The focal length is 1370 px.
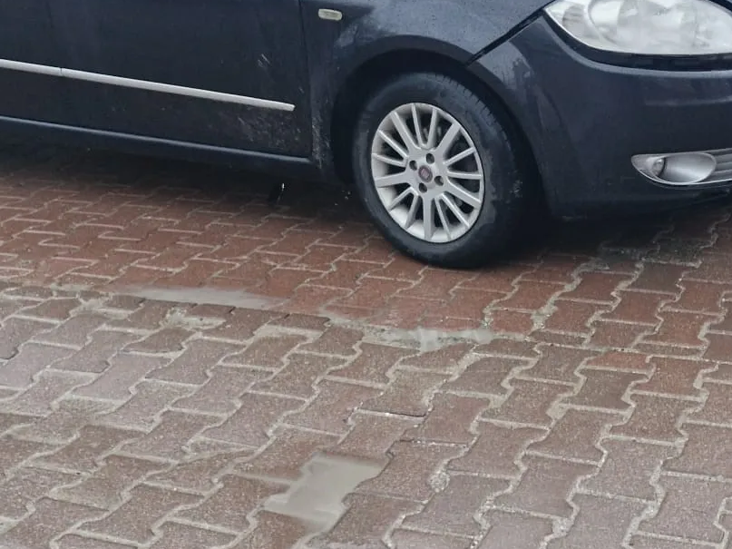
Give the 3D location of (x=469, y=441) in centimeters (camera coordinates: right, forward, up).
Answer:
(29, 382, -46)

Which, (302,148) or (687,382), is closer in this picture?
(687,382)

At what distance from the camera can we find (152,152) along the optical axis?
5772 millimetres

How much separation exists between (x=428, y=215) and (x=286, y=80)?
0.75 metres

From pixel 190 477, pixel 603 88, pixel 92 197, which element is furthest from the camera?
pixel 92 197

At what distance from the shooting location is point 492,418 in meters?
3.93

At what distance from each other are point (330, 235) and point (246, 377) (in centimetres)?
133

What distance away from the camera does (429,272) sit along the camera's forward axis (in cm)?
505

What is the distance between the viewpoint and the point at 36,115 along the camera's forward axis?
6049mm

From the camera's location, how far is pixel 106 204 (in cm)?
625

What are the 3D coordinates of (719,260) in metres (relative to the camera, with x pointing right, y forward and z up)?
(1.31, 4.97, 0.05)

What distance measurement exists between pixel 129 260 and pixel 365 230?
0.93m

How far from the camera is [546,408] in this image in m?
3.96

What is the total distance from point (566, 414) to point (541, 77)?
125 centimetres

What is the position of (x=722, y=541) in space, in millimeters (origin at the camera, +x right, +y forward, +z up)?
(850, 3240, -635)

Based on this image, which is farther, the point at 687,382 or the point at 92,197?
the point at 92,197

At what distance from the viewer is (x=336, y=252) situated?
5.35 meters

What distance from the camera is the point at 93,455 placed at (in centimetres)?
396

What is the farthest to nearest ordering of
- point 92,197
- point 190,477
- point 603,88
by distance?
point 92,197 → point 603,88 → point 190,477

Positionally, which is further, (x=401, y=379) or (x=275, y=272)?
(x=275, y=272)

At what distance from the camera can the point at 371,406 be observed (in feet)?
13.4

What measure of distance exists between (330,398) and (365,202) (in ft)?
4.10

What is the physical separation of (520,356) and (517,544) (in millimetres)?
1066
